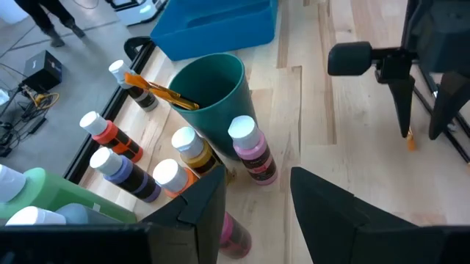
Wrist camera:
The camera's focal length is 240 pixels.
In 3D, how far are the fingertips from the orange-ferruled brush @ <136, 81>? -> Approx. 15.7cm
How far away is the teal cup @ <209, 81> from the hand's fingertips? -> Approx. 20.1cm
